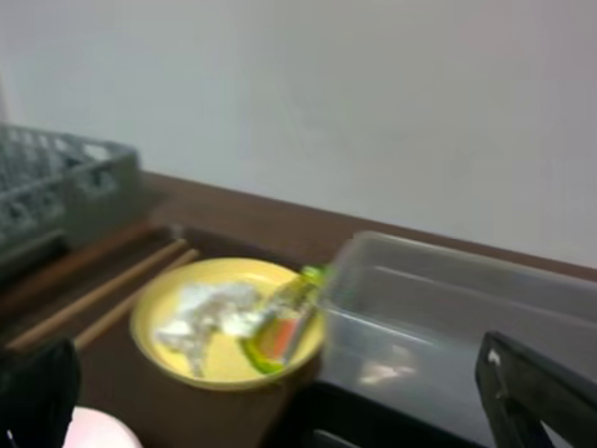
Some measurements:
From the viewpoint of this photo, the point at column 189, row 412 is 30.3 centimetres away.
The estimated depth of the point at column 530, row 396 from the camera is 7.7 centimetres.
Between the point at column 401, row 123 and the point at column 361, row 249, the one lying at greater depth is the point at column 401, row 123.
